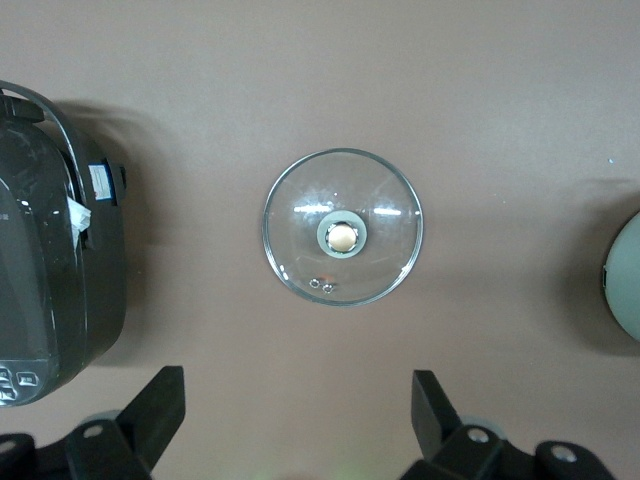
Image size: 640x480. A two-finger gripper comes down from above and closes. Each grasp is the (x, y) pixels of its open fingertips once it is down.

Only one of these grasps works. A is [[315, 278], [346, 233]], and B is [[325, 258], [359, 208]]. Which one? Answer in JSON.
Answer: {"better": "B", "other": "finger_hits_object"}

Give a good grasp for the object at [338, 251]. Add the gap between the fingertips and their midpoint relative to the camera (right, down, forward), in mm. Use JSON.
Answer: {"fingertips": [[310, 237], [372, 230]], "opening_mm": 90, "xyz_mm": [27, -15, 561]}

